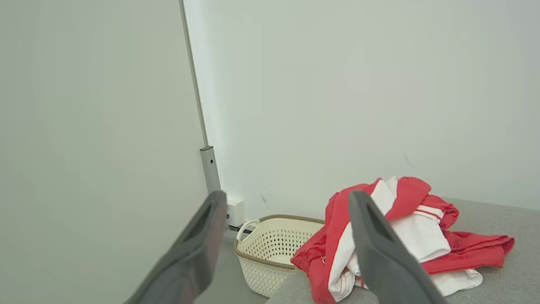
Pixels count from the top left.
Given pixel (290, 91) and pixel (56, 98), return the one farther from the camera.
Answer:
pixel (290, 91)
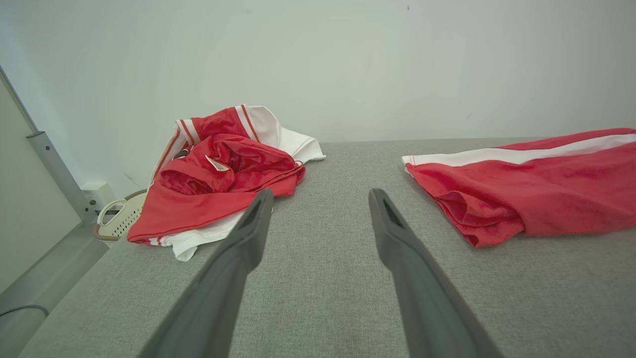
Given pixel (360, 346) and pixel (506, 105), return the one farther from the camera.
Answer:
pixel (506, 105)
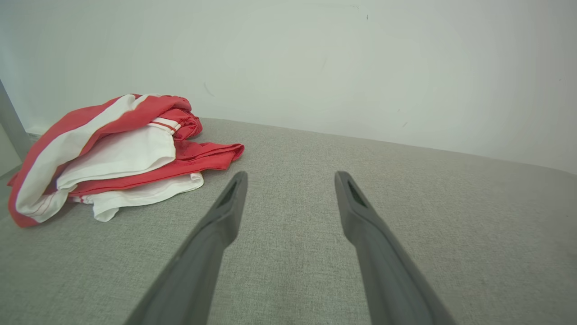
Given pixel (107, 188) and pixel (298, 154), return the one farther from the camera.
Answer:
pixel (298, 154)
